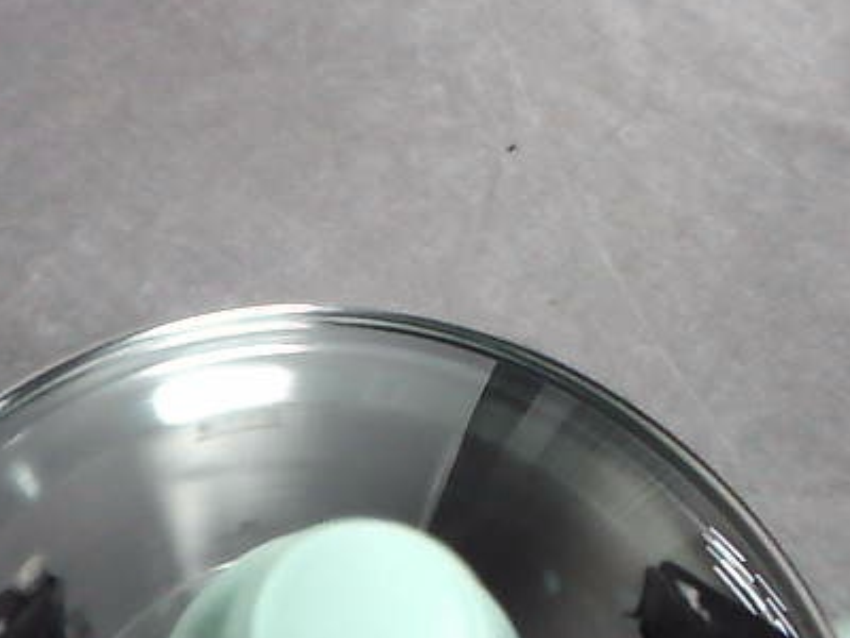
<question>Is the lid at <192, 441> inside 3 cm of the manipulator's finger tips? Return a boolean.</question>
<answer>false</answer>
